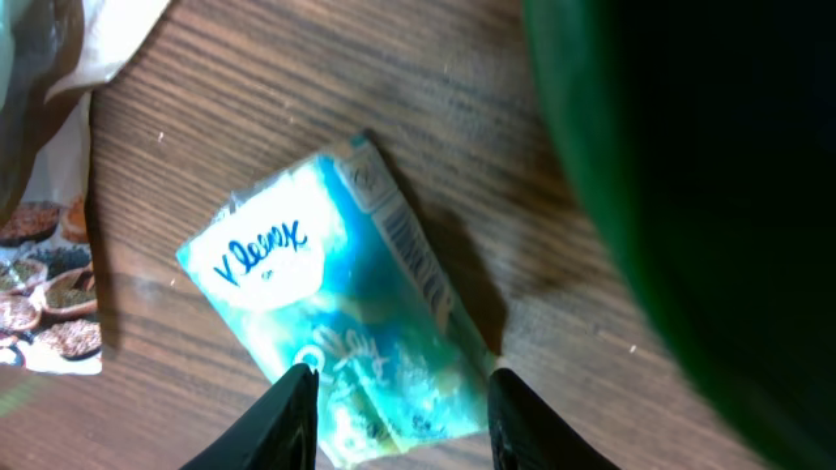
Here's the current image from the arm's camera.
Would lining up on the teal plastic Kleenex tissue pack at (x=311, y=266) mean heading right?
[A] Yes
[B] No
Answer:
[B]
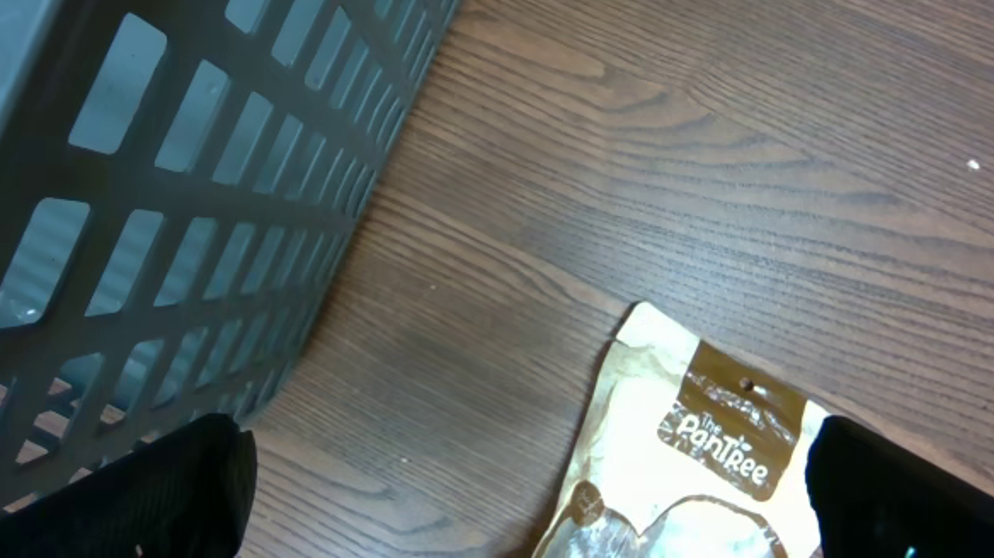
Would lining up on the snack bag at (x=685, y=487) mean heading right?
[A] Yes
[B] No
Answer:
[A]
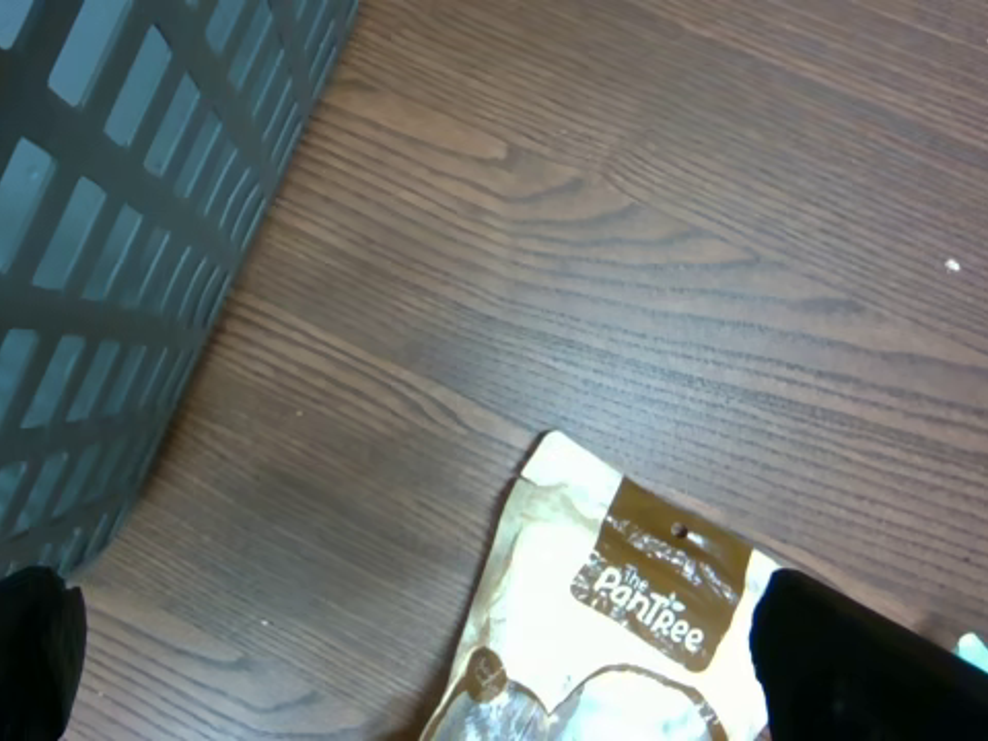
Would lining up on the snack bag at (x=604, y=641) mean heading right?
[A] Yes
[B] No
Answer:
[A]
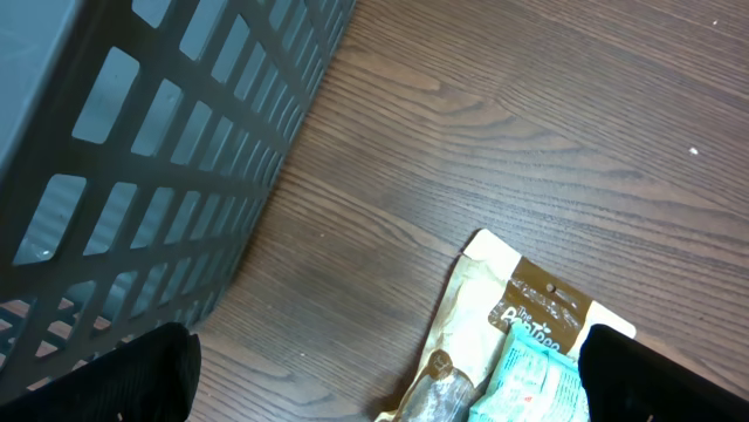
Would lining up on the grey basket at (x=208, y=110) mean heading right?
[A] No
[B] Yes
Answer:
[A]
